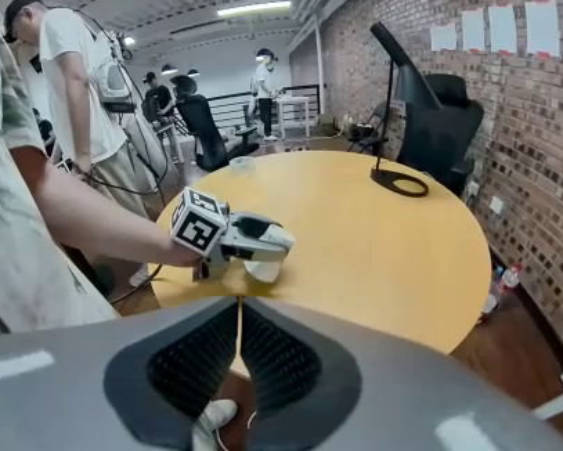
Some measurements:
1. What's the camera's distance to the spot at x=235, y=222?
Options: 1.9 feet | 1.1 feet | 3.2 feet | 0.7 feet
1.1 feet
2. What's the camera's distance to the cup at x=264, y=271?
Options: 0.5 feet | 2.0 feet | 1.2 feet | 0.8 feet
1.2 feet
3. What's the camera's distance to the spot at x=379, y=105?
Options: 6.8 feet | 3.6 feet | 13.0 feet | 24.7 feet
6.8 feet
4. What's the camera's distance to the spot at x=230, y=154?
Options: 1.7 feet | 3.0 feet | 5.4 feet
5.4 feet
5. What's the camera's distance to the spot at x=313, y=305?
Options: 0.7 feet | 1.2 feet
1.2 feet
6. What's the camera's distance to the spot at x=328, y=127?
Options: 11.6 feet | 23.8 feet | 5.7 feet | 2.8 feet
11.6 feet
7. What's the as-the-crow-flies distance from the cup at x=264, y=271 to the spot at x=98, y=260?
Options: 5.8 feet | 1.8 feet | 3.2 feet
5.8 feet
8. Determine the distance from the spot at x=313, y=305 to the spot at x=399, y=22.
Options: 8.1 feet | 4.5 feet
8.1 feet
